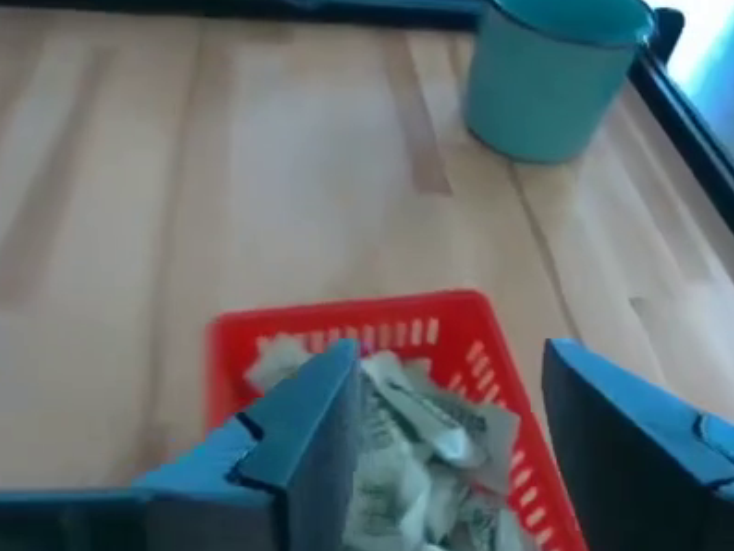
Along where the gripper points, the separation between its tips and the red basket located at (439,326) is 13.6 cm.
Along where the gripper points, the separation between its tips and the teal cup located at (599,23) is 32.7 cm.
To line the gripper up with the teal cup, it needs to move 11.3 cm right.
From the wrist cam's viewpoint, getting the tool on the teal cup means going up.
